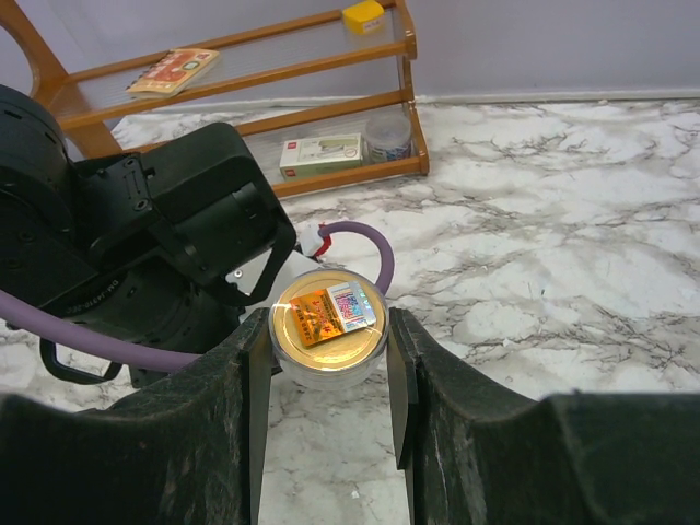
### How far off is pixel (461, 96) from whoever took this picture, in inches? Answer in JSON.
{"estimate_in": 26.2}

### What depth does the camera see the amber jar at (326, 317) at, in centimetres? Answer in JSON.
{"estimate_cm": 13.8}

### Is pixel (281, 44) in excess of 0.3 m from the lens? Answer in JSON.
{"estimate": true}

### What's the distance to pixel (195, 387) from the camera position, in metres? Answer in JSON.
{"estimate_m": 0.081}

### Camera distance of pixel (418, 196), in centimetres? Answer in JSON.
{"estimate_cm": 54.9}

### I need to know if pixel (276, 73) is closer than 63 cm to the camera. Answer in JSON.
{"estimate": true}

